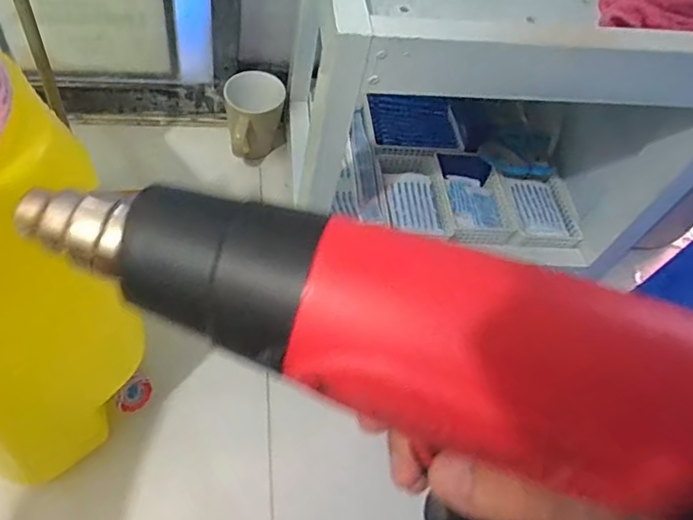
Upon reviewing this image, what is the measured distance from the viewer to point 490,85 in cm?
42.7

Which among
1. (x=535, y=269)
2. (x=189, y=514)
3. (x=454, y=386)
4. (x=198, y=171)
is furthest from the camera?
(x=198, y=171)

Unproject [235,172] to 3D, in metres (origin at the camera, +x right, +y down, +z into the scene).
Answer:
(-0.156, -0.123, 0.757)

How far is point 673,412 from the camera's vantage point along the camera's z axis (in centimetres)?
18.9

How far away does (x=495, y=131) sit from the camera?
0.710m

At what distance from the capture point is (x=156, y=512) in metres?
0.521

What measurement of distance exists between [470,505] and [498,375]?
70mm

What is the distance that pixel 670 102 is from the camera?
472mm

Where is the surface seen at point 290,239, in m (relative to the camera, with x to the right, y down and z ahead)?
(-0.022, -0.008, 0.217)

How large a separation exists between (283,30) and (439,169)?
10.95 inches

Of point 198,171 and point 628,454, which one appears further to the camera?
point 198,171

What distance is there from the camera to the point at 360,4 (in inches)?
15.53

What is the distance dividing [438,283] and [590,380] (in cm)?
5.6

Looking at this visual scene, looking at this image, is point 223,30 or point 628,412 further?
point 223,30

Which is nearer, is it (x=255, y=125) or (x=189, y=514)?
(x=189, y=514)

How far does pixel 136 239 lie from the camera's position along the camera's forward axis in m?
0.198

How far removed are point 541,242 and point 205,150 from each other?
458 mm

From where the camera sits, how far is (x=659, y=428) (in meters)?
0.189

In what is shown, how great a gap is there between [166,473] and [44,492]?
4.35 inches

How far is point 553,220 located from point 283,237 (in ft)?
1.735

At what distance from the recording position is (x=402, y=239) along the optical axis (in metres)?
0.220

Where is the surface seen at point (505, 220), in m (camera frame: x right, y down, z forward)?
(0.179, -0.048, 0.673)

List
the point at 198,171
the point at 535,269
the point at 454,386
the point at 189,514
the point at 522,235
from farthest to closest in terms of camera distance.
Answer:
the point at 198,171
the point at 522,235
the point at 189,514
the point at 535,269
the point at 454,386
